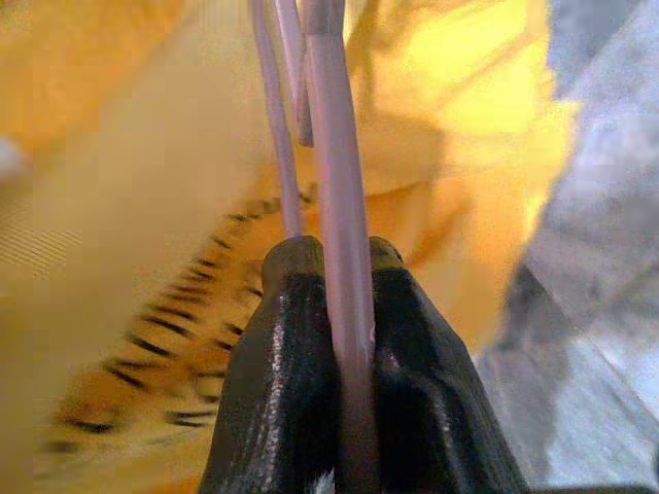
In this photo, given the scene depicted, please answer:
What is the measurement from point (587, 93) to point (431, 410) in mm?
760

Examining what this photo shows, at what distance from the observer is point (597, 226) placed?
2.027ft

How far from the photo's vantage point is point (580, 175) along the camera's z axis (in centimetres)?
64.5

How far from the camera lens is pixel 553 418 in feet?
2.029

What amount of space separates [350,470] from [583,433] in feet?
2.236

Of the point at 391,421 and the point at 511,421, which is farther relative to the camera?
the point at 511,421

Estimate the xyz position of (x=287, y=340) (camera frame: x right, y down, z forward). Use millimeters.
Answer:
(-6, 13, 58)

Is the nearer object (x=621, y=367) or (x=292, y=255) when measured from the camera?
(x=292, y=255)

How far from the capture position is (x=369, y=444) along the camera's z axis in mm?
60

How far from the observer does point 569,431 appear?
0.602 metres

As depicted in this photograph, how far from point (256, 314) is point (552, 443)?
70.7 centimetres

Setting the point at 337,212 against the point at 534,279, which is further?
the point at 534,279

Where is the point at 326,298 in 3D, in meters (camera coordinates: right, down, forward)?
(0.000, 0.009, 0.066)

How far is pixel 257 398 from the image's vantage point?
0.177ft

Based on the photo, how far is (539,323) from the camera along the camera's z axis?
651 mm

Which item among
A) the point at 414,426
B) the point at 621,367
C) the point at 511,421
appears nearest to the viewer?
the point at 414,426

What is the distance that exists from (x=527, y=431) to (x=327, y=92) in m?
0.722

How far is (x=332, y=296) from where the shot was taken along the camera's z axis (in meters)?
0.064

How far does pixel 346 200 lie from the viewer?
63 mm

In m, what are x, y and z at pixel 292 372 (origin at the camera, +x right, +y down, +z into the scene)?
(-0.005, 0.017, 0.055)

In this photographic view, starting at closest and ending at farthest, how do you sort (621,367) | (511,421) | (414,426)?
(414,426), (621,367), (511,421)

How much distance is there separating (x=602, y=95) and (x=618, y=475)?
21.47 inches
